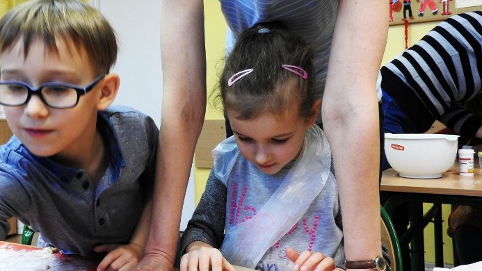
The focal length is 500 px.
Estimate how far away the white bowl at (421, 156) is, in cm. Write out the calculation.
Opposite edges: (385, 155), (457, 155)
Physical size ~ 26.5 cm
Size in pixels = 457 - 385 = 72 px
Depth = focal length * physical size / size in pixels = 500 * 26.5 / 72 = 184.0 cm
